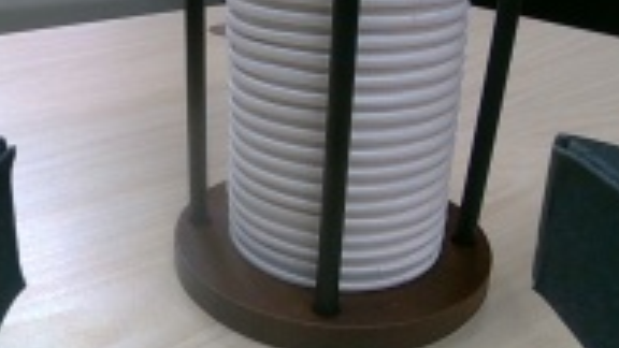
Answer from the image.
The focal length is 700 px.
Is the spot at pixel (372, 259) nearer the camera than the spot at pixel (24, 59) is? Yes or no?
Yes.
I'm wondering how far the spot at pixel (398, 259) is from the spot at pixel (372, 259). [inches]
0.4 inches.
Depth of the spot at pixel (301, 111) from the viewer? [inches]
7.7 inches.
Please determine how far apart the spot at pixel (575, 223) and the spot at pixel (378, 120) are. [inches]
4.0 inches.
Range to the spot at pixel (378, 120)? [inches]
7.7 inches.
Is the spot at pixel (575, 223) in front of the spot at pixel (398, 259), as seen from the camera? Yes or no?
Yes.
